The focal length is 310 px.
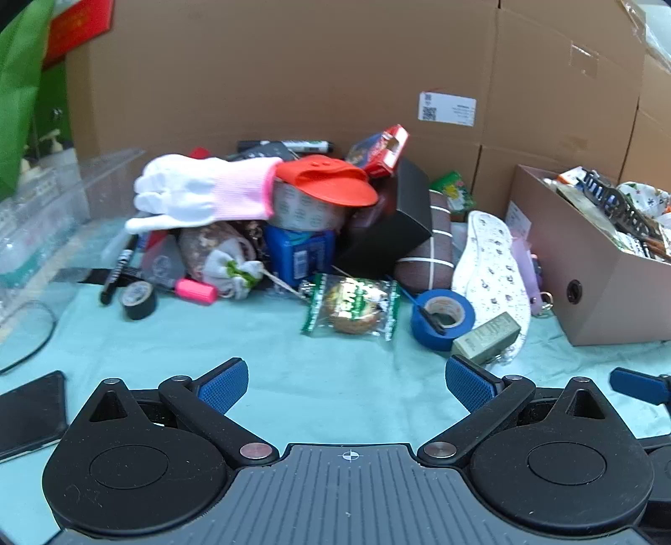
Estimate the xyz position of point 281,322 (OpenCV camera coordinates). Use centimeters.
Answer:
(-5.9, 3.4, 27.8)

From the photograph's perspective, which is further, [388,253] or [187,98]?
[187,98]

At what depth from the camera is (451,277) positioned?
30.2 cm

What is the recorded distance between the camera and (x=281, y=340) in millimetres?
262

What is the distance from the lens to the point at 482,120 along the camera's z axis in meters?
0.366

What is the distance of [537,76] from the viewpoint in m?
0.314

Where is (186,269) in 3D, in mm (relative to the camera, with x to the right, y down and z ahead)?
(-167, -15, 297)

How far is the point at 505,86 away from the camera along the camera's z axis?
0.330 m

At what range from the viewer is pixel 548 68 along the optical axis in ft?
0.989

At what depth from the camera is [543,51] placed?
28.6 centimetres

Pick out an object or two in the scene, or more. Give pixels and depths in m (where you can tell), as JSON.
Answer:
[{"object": "clear plastic bin", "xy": [46, 206]}, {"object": "black box", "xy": [399, 227], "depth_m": 0.269}, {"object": "teal cloth", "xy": [235, 336], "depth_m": 0.261}, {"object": "snack packet", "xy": [352, 308], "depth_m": 0.265}, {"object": "blue tape roll", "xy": [443, 317]}, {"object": "black phone", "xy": [29, 413]}]

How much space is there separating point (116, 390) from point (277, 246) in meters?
0.235

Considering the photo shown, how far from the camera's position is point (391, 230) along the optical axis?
27.4 cm

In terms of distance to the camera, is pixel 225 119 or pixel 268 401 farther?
pixel 225 119

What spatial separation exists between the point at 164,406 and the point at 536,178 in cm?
44.7

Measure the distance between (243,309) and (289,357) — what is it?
0.076m

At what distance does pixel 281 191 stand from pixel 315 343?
148mm
